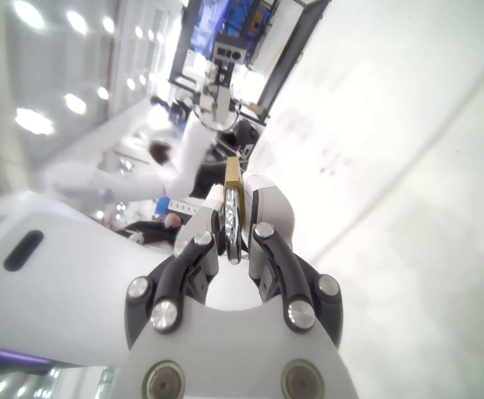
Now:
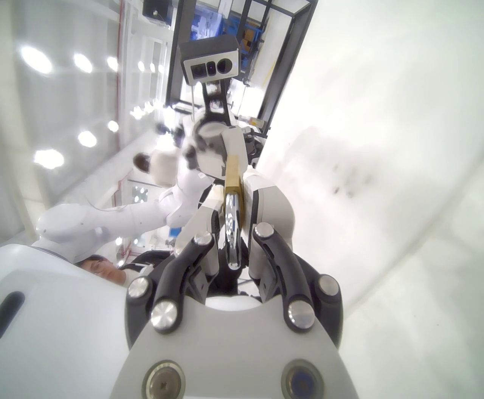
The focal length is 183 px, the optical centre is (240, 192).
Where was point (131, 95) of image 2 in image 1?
[124, 62]
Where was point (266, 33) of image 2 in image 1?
[275, 17]
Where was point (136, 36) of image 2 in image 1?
[137, 1]
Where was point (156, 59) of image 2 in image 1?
[155, 26]
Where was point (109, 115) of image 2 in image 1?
[100, 81]
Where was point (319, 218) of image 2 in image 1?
[306, 192]
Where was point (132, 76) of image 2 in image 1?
[128, 42]
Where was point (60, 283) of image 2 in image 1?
[73, 228]
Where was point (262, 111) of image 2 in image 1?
[262, 97]
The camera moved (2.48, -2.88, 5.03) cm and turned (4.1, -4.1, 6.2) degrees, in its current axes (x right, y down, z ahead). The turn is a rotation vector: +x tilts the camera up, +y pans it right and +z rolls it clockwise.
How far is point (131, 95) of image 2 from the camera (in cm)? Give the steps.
Same point in image 1: (124, 62)
Lens distortion: too large to triangulate
Estimated depth: about 460.5 cm
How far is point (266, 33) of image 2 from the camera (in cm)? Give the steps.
Same point in image 1: (275, 17)
Lens distortion: too large to triangulate
Estimated depth: about 318.3 cm
